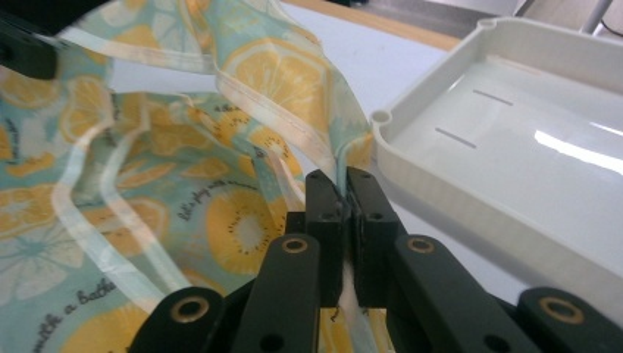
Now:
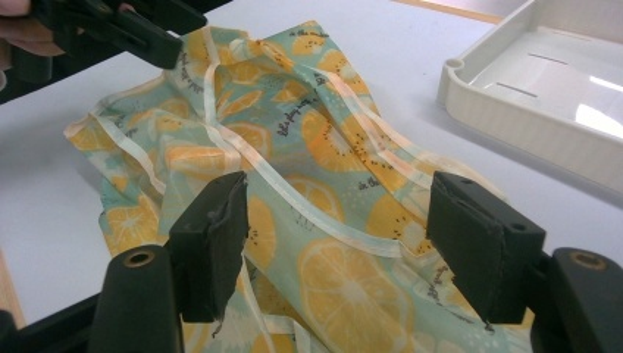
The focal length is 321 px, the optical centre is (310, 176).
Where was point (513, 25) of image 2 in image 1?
[456, 60]
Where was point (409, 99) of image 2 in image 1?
hidden
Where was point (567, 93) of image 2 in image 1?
[509, 142]
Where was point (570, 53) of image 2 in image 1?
[517, 91]
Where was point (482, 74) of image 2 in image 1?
[422, 116]
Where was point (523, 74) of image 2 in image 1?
[466, 117]
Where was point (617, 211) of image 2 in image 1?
hidden
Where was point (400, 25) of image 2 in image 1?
[345, 51]
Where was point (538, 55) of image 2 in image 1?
[484, 92]
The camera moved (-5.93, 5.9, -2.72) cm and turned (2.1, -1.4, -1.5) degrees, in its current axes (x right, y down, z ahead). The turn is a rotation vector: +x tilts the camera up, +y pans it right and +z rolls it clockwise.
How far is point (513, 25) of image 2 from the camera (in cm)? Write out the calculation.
In image 1: (456, 60)
Lens distortion: small
Corrected for the turn = (456, 60) rotated by (-2.1, 1.4, 1.5) degrees = (467, 76)
Shift in y = 76 − 25 = 51 px
Pixels from centre = 76 − 176 = -100 px
Depth = (focal length × move down − pixels from centre × move ahead) ÷ shift = (321 × 5.9 − (-100) × (-2.72)) ÷ 51 = (1893.9 − 272) ÷ 51 = 1621.9 ÷ 51 = 31.8 cm
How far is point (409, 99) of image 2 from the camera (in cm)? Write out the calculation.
In image 1: hidden, so can't triangulate
Estimated depth ≈ 29.9 cm
